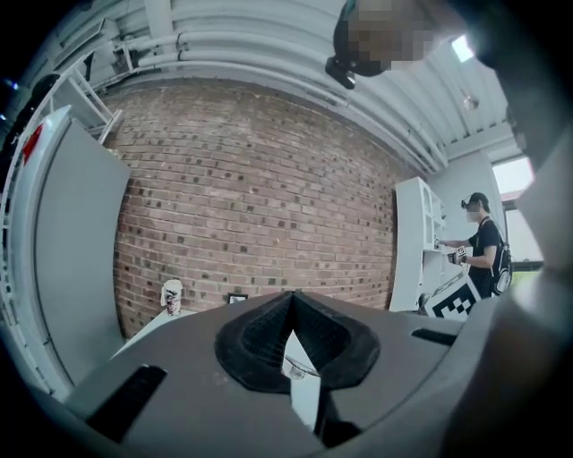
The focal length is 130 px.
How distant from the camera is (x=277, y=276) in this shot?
75.9 centimetres

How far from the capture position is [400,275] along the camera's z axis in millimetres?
953

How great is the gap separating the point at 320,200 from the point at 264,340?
0.887 m

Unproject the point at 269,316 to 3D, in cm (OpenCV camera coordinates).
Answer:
(-1.2, 5.6, 7.5)

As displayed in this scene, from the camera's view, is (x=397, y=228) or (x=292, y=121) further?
(x=397, y=228)

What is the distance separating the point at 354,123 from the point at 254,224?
144.7cm

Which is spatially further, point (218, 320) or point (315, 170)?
point (315, 170)

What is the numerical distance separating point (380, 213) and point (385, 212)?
9.0cm

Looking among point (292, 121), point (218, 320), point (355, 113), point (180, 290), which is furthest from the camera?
point (355, 113)

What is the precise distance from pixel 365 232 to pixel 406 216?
0.471 metres

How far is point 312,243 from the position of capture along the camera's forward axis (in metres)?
0.843

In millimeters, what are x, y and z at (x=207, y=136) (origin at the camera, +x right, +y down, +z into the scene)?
(-524, -581, 693)

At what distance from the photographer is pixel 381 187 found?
112.5cm

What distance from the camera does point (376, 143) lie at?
1206 millimetres

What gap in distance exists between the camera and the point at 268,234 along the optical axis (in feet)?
2.509

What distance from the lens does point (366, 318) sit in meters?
0.061

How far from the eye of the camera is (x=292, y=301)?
0.100m

